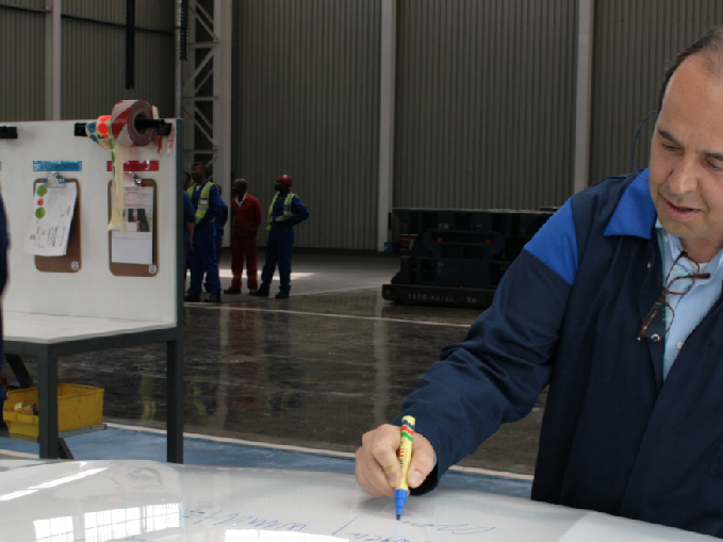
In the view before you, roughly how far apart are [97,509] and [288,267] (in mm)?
10009

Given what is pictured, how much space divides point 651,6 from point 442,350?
15.5 meters

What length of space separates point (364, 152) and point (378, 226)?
150 centimetres

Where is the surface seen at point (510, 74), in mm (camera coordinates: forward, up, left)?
(16845, 3611, -2733)

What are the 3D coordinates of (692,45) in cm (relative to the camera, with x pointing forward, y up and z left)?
(123, 30, -44)

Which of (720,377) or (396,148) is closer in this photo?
(720,377)

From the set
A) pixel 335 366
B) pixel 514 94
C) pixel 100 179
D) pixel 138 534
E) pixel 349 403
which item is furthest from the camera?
pixel 514 94

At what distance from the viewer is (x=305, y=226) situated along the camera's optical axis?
63.4ft

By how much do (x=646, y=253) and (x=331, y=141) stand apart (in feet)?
57.8

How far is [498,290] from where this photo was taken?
1.42 m

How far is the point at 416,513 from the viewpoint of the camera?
120cm

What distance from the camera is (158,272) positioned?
3575 mm

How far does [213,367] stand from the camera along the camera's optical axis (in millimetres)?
6615

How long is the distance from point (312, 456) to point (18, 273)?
5.03 ft

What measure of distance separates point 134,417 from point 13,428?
1555mm

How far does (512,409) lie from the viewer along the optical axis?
55.6 inches

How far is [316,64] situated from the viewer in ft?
61.5

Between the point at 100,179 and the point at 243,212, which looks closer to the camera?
the point at 100,179

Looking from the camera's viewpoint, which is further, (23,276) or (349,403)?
(349,403)

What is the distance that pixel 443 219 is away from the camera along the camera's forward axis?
10.7 meters

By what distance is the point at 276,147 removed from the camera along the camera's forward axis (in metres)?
19.3

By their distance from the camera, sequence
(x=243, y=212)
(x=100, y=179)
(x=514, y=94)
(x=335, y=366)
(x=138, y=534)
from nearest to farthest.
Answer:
(x=138, y=534) → (x=100, y=179) → (x=335, y=366) → (x=243, y=212) → (x=514, y=94)

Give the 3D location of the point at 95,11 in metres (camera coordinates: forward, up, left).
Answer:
(17.57, 4.89, 5.00)
